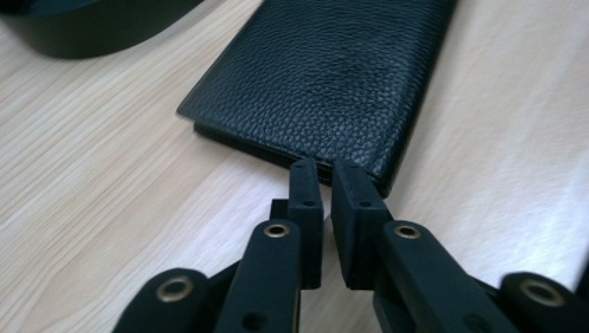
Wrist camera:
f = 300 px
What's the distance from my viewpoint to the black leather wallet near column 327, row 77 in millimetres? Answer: ~126mm.
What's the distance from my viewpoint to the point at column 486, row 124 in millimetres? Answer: ~127mm.
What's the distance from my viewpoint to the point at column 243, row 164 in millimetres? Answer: ~135mm.
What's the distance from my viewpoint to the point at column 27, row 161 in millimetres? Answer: ~155mm.
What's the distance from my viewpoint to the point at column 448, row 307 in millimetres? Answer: ~49mm.
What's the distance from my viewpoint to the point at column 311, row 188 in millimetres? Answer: ~82mm.
